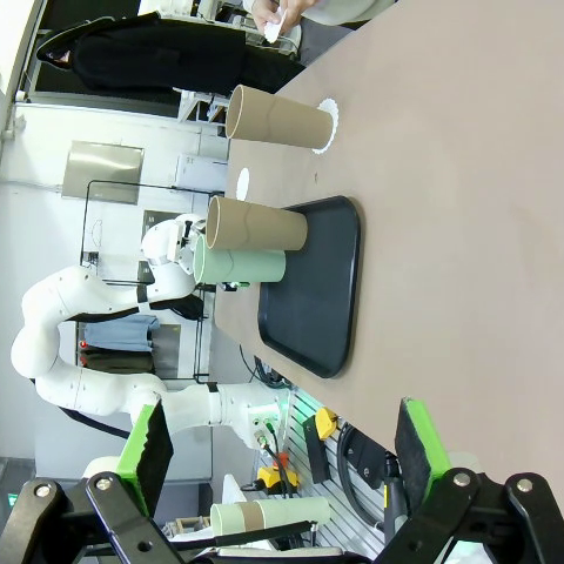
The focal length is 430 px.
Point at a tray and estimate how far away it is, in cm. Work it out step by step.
Location: (307, 308)
Opposite edges: (301, 364), (317, 201)
Span in pixels = sqrt((317 - 301)^2 + (364 - 201)^2) = 164 px
Physical span ≈ 26.4 cm
Distance from the camera = focal length * physical span / span in pixels = 430 * 26.4 / 164 = 69.2 cm
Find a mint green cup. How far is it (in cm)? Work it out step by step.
Location: (215, 267)
Opposite edges: (193, 258), (285, 267)
Span in pixels = sqrt((285 - 193)^2 + (267 - 258)^2) = 92 px
Physical span ≈ 16.8 cm
Distance from the camera = focal length * physical span / span in pixels = 430 * 16.8 / 92 = 78.5 cm
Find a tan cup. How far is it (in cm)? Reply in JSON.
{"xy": [260, 116], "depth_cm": 59.4}
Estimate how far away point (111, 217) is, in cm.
411.1
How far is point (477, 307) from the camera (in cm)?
37.0
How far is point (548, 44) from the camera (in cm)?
27.6
